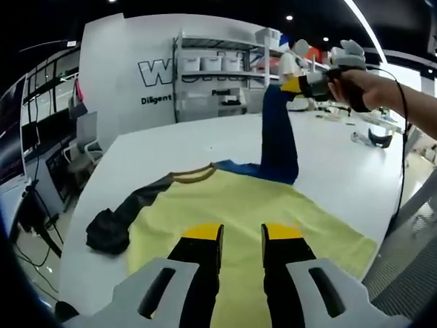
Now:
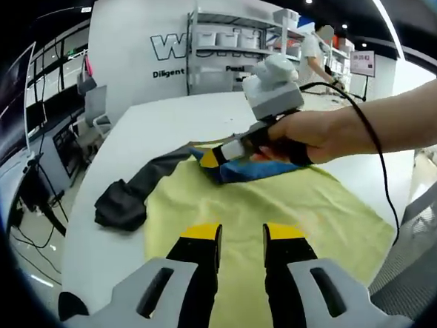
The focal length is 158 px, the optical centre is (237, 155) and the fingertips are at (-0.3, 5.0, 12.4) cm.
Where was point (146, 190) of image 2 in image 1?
[129, 218]
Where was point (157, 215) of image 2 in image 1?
[138, 242]
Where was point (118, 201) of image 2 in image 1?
[106, 227]
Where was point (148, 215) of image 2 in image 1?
[130, 241]
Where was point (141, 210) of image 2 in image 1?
[125, 236]
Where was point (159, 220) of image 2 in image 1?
[140, 246]
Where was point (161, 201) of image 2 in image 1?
[142, 229]
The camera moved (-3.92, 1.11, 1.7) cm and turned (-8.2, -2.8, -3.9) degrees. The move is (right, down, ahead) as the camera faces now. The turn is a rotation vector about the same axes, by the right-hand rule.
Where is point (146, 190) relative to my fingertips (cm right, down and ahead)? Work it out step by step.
Match in image 1: (129, 218)
Lens distortion: too large to triangulate
Estimated depth ≈ 22.7 cm
Right of the camera ≈ -15.3 cm
Down from the camera ≈ 6.0 cm
From the fingertips = (right, down, depth) - fingertips = (-15.3, 6.0, 22.7) - (-0.3, 5.0, 12.4) = (-15.0, 1.0, 10.3) cm
Between the fingers? no
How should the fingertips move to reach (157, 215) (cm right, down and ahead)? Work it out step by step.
Match in image 1: (138, 242)
Lens distortion: too large to triangulate
Estimated depth ≈ 19.2 cm
Right of the camera ≈ -11.5 cm
Down from the camera ≈ 8.7 cm
From the fingertips = (right, down, depth) - fingertips = (-11.5, 8.7, 19.2) - (-0.3, 5.0, 12.4) = (-11.2, 3.7, 6.8) cm
Between the fingers? no
